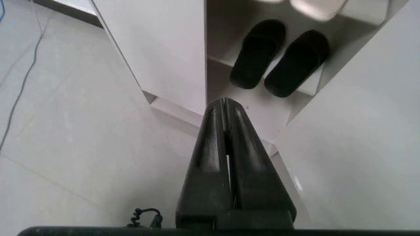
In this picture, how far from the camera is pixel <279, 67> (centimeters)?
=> Around 57.7 centimeters.
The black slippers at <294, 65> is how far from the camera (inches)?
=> Around 22.7 inches.
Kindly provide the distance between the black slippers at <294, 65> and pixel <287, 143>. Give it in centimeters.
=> Around 23.0 centimeters.
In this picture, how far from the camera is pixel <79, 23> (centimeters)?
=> Around 118.2 centimeters.
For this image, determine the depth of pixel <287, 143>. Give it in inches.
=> Around 25.6 inches.
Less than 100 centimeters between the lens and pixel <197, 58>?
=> Yep.
